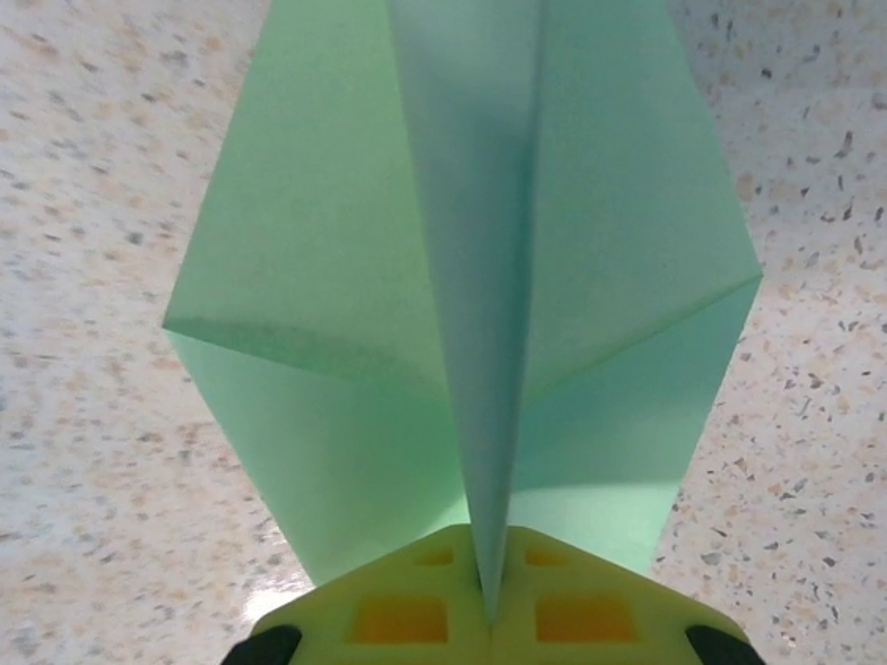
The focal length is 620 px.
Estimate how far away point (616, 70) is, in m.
0.091
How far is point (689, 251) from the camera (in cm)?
9.3
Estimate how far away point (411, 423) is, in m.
0.091
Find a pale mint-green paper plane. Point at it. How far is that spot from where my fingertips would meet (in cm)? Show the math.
Where the fingertips would meet: at (492, 560), depth ≈ 9.3 cm
Pale mint-green paper plane: at (471, 273), depth ≈ 8.7 cm
Ahead = object depth − fingertip depth = 8.7 − 9.3 = -0.6 cm
Right of the fingertips ≈ -0.3 cm
Down from the fingertips ≈ -4.3 cm
Straight-line distance = √(ahead² + right² + down²) = √((-0.6)² + (-0.3)² + (-4.3)²) = 4.4 cm
